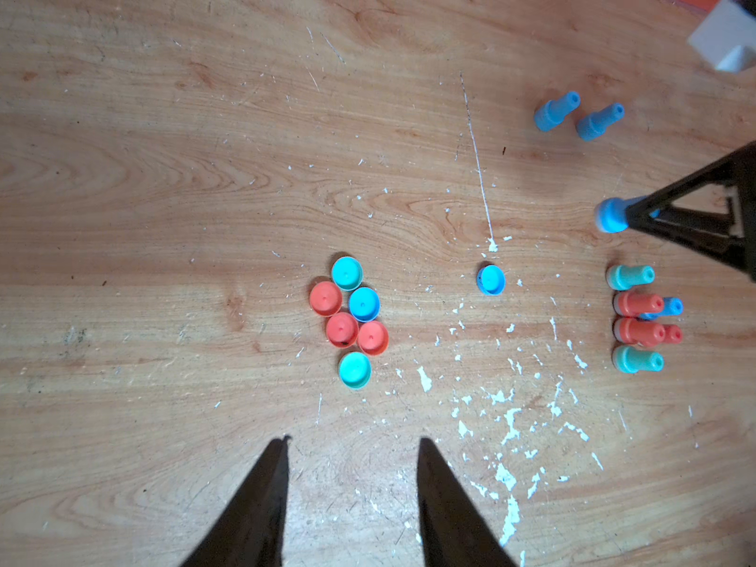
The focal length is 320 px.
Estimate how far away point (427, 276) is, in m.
0.289
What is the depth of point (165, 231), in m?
0.235
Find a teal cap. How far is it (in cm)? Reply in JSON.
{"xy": [355, 369], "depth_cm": 25.5}
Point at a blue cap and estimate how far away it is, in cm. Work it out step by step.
Position in the image: (364, 298)
Endpoints: (361, 287), (367, 321)
Span in the image = √((367 − 361)² + (321 − 287)²) = 35 px
Real span ≈ 2.7 cm
Depth = focal length × real span / span in the image = 320 × 2.7 / 35 = 24.7 cm
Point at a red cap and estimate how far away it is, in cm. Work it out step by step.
Position in the image: (342, 327)
Endpoints: (342, 312), (342, 347)
Span in the image = 347 − 312 = 35 px
Real span ≈ 2.7 cm
Depth = focal length × real span / span in the image = 320 × 2.7 / 35 = 24.7 cm
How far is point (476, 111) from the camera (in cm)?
33.2
